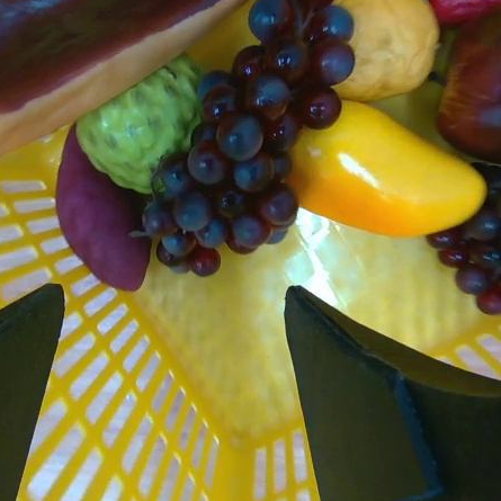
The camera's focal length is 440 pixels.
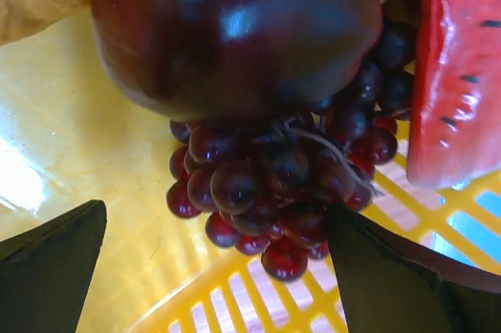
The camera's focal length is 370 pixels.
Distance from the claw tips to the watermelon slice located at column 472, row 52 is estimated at 114mm.
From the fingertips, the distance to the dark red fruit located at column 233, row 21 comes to 79mm.
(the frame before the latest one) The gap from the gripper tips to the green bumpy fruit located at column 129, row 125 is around 105mm.
